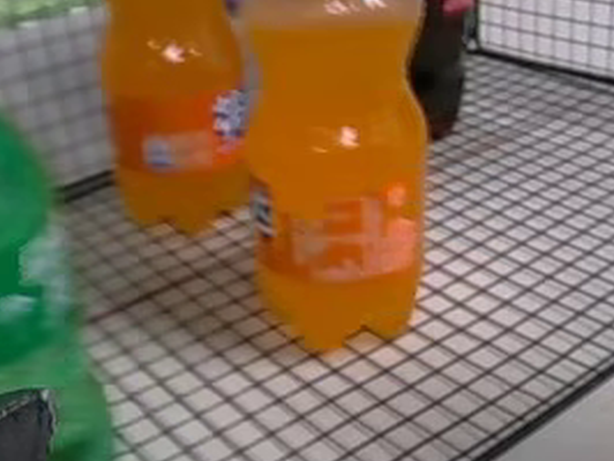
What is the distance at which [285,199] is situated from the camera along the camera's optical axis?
0.990 ft

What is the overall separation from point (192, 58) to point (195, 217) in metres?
0.071

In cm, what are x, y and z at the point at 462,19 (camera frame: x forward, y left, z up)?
(45.1, -7.4, 9.9)

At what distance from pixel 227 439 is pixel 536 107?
0.990ft

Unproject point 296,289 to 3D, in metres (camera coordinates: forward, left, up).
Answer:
(0.316, 0.004, -0.021)

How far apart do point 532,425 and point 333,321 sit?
0.251ft

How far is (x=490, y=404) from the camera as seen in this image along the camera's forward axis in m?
0.299

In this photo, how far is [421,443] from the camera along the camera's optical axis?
0.926 feet

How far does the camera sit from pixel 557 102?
0.517 meters

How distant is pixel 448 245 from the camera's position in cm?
39.2

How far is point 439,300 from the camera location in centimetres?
35.8

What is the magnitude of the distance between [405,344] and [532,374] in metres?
0.047

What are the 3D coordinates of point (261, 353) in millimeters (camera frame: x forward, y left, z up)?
(333, 17, -46)

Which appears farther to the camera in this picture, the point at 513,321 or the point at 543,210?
the point at 543,210

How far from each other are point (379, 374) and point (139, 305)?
107 mm

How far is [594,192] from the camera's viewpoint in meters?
0.424

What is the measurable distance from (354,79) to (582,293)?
13.2 centimetres

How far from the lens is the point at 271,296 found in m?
0.329

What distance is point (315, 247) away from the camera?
1.003 feet
